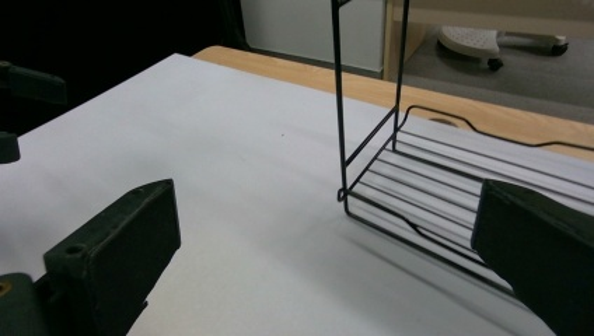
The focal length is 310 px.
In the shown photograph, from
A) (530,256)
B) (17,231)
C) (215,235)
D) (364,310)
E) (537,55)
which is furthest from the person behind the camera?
(537,55)

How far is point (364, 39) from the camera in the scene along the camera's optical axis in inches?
58.76

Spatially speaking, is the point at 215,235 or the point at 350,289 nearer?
the point at 350,289

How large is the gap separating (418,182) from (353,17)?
1.359 m

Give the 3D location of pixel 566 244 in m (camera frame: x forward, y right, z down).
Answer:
(0.063, 0.057, 0.016)

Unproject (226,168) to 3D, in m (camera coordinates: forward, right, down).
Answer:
(0.375, -0.086, 0.001)

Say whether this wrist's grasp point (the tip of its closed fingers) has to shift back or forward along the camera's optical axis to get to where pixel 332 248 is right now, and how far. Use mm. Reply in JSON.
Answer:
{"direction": "forward", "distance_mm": 165}

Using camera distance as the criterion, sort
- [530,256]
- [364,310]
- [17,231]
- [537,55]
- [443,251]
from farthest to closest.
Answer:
[537,55] → [17,231] → [443,251] → [364,310] → [530,256]

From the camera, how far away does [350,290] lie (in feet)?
0.814

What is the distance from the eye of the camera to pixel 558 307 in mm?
66

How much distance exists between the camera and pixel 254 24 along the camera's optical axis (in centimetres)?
176.3

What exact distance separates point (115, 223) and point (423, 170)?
0.318m

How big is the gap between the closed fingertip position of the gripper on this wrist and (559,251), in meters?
0.068

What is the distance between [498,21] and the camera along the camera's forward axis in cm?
115.2

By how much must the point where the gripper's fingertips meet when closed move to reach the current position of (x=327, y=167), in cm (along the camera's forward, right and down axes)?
(24.0, 2.7, -0.7)

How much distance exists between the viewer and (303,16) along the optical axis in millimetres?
1567

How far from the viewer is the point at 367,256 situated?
267 mm

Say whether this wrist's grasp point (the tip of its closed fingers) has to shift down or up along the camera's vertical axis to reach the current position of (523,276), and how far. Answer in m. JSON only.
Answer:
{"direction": "down", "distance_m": 0.020}

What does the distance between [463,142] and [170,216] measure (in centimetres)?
35.5

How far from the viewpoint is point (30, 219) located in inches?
14.05

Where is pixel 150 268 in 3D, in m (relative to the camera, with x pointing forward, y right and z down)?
(0.074, -0.036, 0.025)

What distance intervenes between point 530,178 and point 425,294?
0.172m

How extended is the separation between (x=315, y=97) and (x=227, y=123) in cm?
13.8

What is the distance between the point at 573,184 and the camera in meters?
0.290

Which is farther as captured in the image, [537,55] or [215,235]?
[537,55]

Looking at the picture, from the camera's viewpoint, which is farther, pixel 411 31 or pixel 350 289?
pixel 411 31

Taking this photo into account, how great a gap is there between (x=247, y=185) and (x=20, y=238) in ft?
0.846
